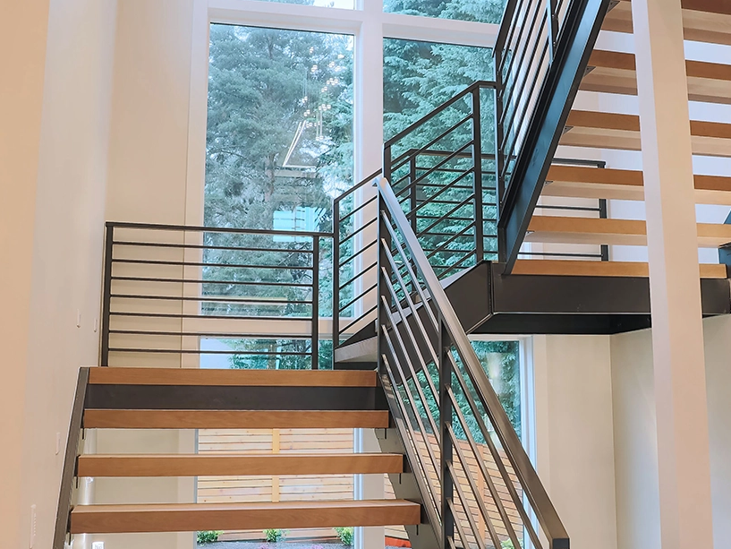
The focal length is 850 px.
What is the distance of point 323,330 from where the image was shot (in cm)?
617

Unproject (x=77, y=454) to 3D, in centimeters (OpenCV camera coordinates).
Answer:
(-120, 75, 371)

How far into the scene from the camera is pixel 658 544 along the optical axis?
5.61 metres

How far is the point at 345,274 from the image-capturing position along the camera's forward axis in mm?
6277

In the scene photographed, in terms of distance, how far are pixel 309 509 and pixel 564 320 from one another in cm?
277

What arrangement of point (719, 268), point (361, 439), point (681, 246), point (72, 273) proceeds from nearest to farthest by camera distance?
point (681, 246), point (72, 273), point (719, 268), point (361, 439)

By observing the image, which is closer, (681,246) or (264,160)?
(681,246)

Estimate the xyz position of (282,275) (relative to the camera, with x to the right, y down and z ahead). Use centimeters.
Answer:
(-59, 0, 617)

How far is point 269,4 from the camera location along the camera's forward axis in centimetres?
630

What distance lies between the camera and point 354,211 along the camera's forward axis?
18.2 feet

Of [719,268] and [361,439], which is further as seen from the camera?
[361,439]

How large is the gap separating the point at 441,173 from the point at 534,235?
2031 millimetres

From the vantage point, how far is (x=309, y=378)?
14.3ft

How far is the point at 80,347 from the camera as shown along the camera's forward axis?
13.8 feet

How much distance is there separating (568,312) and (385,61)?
296 cm

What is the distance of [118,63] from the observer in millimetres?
5977

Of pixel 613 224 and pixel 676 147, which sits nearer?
pixel 676 147

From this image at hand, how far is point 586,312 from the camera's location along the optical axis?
14.8ft

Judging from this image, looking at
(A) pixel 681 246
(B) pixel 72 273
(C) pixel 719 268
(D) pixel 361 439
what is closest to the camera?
(A) pixel 681 246

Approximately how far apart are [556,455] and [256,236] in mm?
2708

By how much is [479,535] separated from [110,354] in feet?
11.3

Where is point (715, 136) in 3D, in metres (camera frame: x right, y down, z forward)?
(1.71, -0.67, 4.03)

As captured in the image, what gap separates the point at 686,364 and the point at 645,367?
10.4ft
